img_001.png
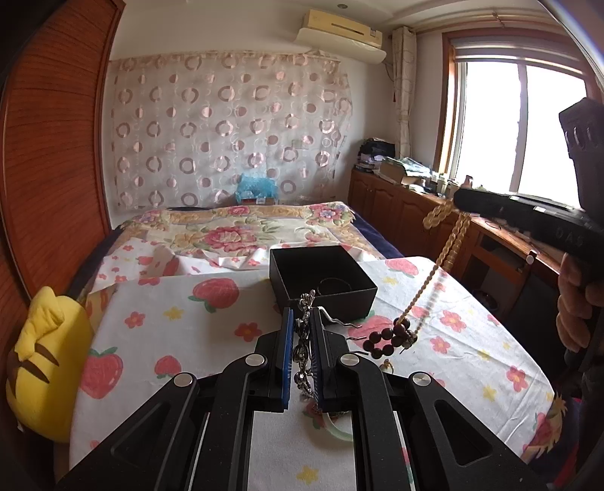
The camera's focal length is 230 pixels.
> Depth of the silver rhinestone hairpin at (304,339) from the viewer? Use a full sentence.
The silver rhinestone hairpin at (304,339) has a depth from the camera of 0.11 m.
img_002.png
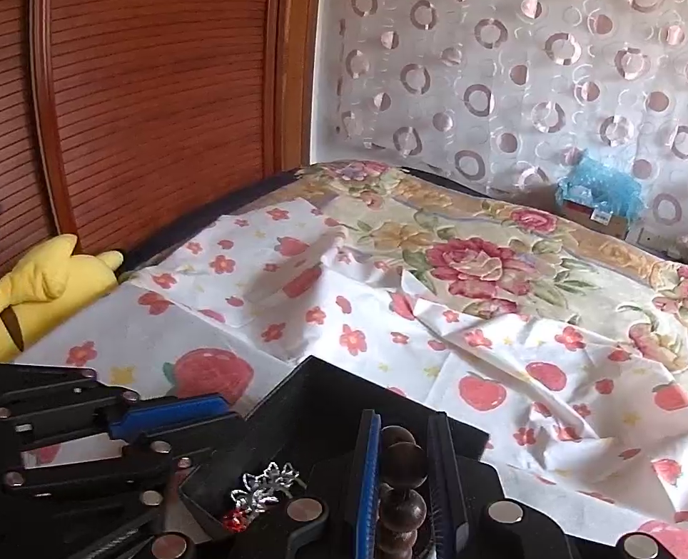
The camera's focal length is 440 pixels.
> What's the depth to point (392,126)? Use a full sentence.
The z-distance from the camera to point (392,126) is 2.10 m.
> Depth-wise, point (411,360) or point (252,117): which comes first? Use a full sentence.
Between point (411,360) and point (252,117), the lens is nearest to point (411,360).
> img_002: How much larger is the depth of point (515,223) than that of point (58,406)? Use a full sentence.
How much farther point (515,223) is than point (58,406) from the camera: 1.05 m.
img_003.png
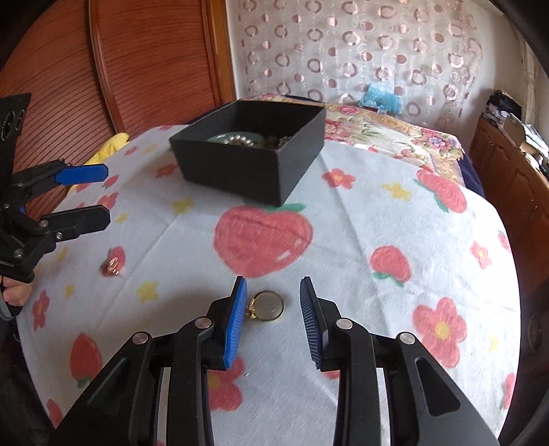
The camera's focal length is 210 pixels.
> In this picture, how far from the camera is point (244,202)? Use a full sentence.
From the lens, point (244,202) is about 0.19 m away.
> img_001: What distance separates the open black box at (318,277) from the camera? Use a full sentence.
The picture puts the open black box at (318,277) at a depth of 0.41 m.
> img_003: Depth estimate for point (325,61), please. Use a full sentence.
From where the picture was taken, point (325,61) is about 1.41 m away.
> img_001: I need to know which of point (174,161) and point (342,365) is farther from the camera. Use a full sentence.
In terms of distance to the camera, between point (174,161) and point (342,365) the larger belongs to point (174,161).
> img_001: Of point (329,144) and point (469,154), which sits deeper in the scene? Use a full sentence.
Of point (329,144) and point (469,154), the more remote from the camera is point (329,144).
